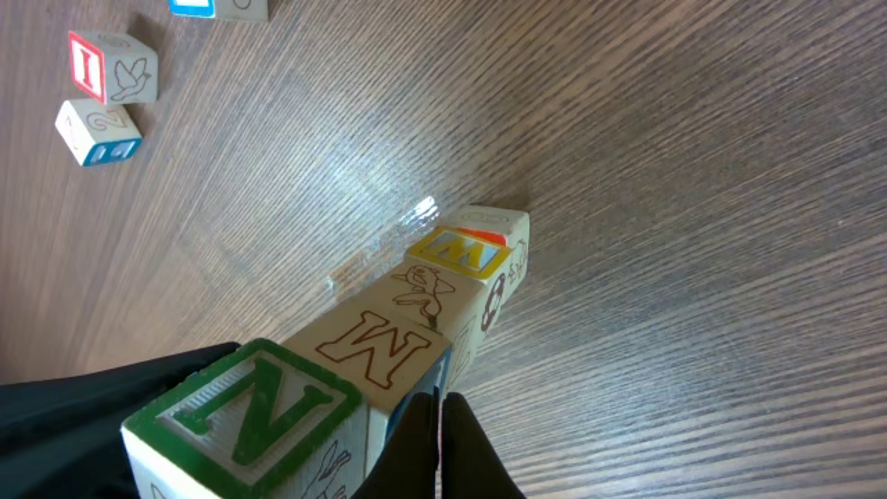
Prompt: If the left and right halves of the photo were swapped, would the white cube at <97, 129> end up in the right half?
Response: Yes.

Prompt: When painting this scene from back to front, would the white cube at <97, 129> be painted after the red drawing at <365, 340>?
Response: No.

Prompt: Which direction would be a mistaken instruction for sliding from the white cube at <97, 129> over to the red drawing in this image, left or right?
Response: Left.

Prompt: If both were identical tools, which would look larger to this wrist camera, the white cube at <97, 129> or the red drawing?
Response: The red drawing.

